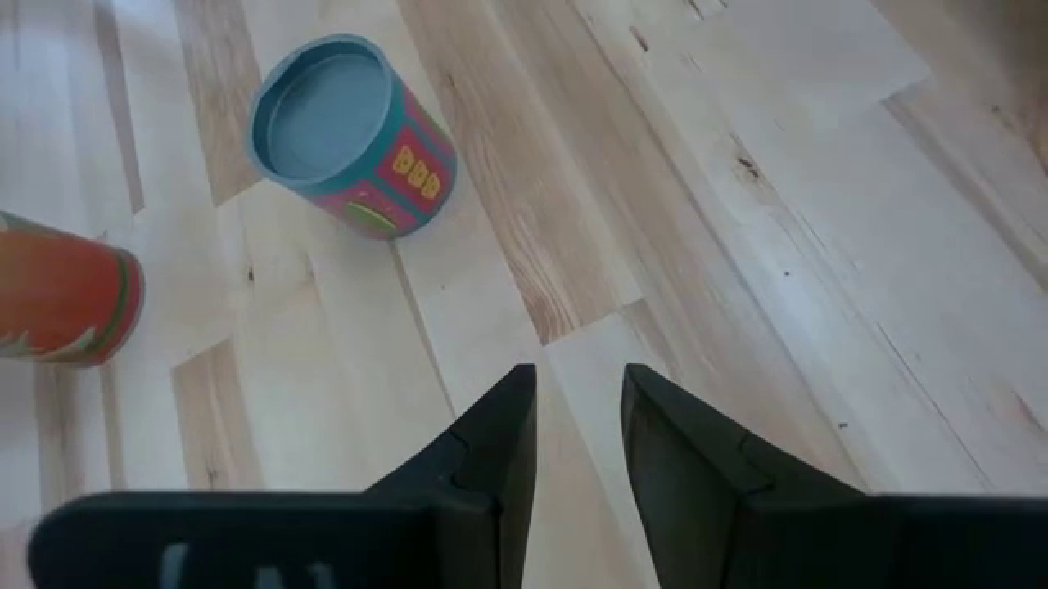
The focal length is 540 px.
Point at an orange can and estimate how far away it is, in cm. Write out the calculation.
Position in the image: (71, 278)
Edge pixels: (61, 361), (73, 236)
Apparent span = sqrt((73 - 61)**2 + (361 - 236)**2) = 126 px
Physical span ~ 6.1 cm
Depth = focal length * physical span / apparent span = 540 * 6.1 / 126 = 26.1 cm
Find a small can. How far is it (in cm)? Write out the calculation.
Position in the image: (347, 141)
Edge pixels: (282, 63), (413, 230)
Apparent span = sqrt((413 - 282)**2 + (230 - 63)**2) = 212 px
Physical span ~ 8.3 cm
Depth = focal length * physical span / apparent span = 540 * 8.3 / 212 = 21.1 cm
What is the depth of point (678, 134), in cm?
21.8
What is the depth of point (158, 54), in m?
0.329
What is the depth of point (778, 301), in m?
0.191
